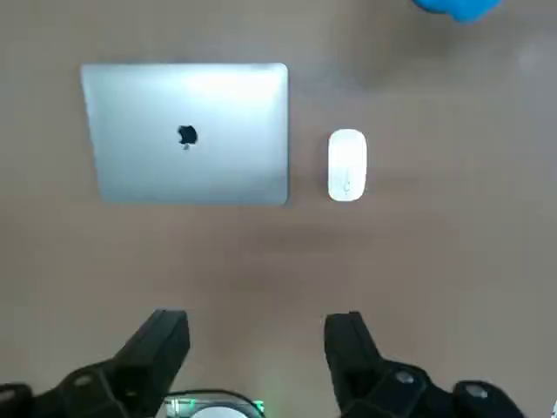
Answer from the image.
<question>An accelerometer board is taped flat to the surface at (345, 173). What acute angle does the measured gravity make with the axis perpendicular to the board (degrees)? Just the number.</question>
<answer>1</answer>
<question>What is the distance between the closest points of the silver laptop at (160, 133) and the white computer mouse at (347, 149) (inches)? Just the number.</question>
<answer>2.4</answer>
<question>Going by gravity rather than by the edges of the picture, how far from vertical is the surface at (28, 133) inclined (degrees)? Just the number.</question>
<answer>90</answer>
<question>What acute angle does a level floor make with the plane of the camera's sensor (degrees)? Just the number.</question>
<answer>16</answer>
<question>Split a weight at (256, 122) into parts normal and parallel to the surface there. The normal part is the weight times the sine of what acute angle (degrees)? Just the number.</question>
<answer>90</answer>
